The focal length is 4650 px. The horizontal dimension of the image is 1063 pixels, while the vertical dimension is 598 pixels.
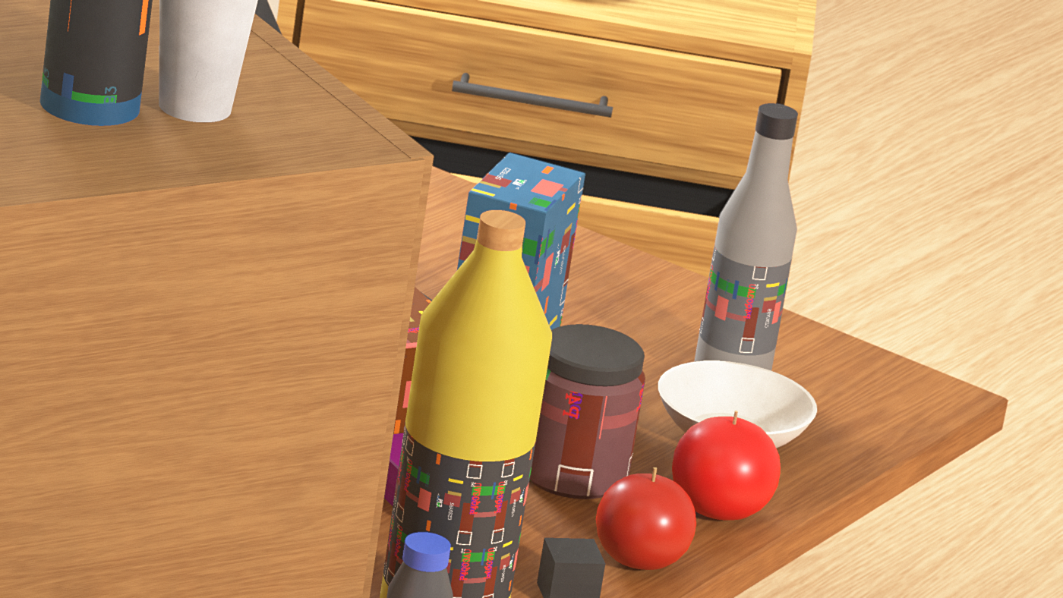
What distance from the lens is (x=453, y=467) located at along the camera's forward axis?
3075 mm

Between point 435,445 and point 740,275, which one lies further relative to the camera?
point 740,275

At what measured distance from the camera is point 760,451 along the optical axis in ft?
11.011

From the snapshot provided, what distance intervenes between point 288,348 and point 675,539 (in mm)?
460

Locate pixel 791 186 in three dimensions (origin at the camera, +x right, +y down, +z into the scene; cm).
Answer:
(33.9, -14.7, 606.9)

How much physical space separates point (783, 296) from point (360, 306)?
0.696 m

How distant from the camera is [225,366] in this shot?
2.892 metres

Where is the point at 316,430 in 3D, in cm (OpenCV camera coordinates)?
(-13.7, 8.4, 295.3)

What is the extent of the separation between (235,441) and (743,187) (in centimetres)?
71.3

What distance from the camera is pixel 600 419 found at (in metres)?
3.354

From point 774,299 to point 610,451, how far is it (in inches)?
9.55

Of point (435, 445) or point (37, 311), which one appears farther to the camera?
point (435, 445)

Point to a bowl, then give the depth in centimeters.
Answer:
[739,391], 355.1 centimeters

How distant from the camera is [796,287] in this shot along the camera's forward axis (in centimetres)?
577.6

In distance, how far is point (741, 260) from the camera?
3525 mm

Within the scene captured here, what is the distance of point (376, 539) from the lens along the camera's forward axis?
9.924ft

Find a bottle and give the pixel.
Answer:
[474,415]

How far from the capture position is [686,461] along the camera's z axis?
3.359m

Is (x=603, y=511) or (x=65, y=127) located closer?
(x=65, y=127)
